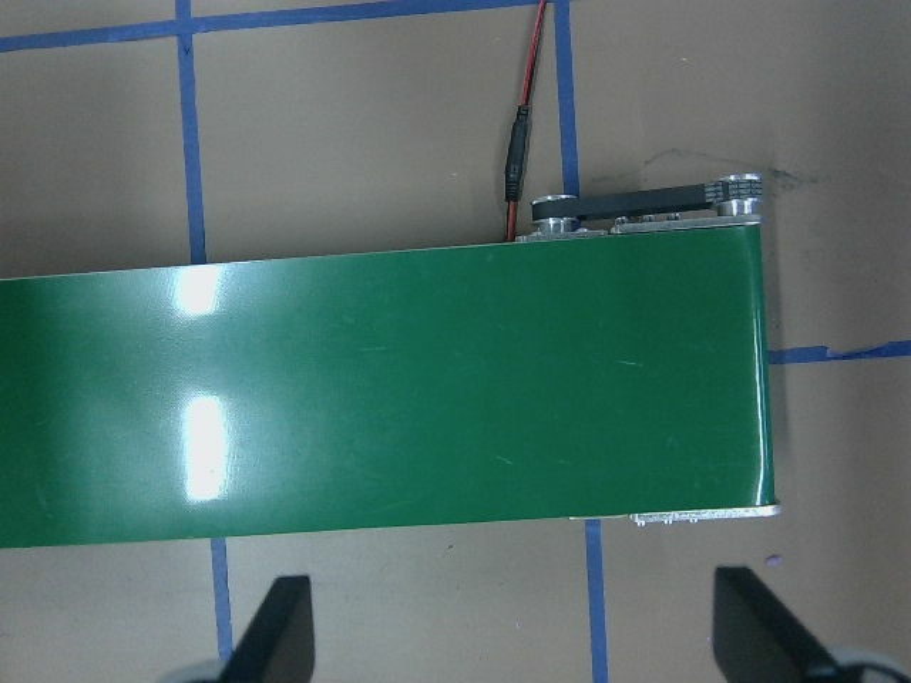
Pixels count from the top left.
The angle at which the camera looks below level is 87°.
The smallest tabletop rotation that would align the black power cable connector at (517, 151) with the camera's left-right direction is 83°.
